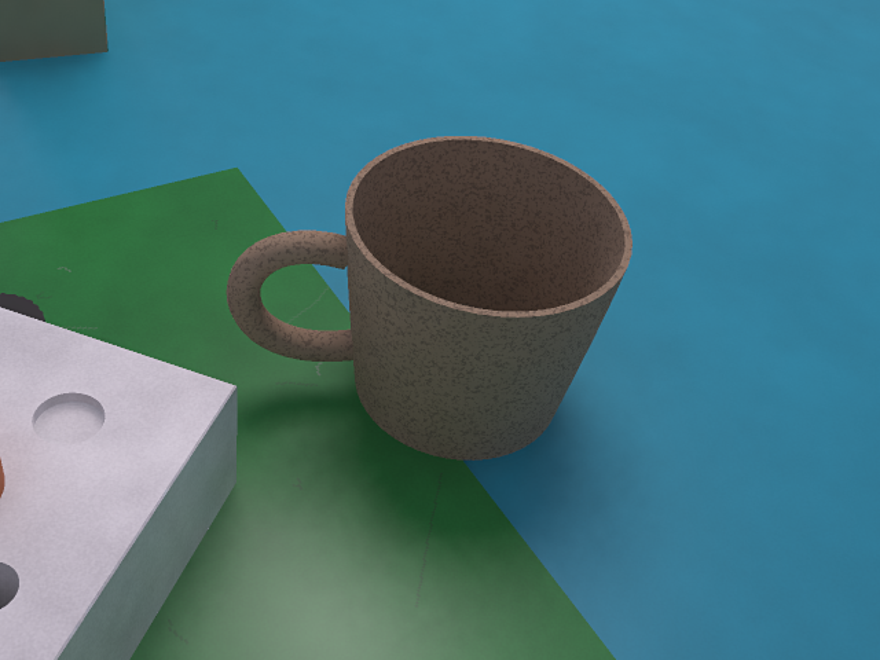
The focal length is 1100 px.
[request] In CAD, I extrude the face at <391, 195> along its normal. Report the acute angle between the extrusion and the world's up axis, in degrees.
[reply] 84
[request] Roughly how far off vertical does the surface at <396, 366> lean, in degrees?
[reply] 7
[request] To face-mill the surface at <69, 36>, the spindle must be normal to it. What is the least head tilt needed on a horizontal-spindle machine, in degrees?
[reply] 0
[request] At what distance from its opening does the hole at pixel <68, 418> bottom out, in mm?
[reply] 3
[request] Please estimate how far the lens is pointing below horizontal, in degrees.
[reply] 43
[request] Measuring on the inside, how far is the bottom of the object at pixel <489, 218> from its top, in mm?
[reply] 63
